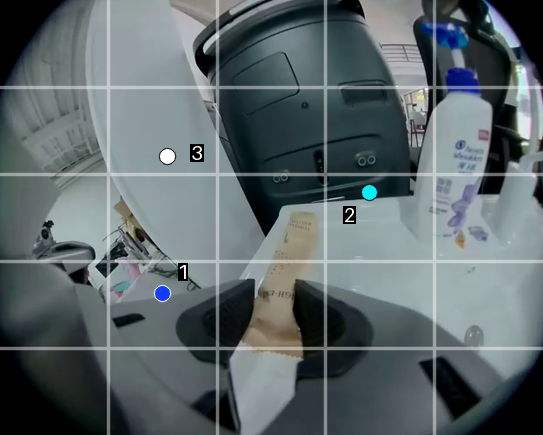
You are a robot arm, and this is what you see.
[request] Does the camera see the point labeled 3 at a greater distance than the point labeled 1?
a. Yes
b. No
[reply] b
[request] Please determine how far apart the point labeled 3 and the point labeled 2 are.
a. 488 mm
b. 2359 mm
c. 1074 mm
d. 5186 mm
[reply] a
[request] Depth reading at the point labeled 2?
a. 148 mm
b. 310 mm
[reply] b
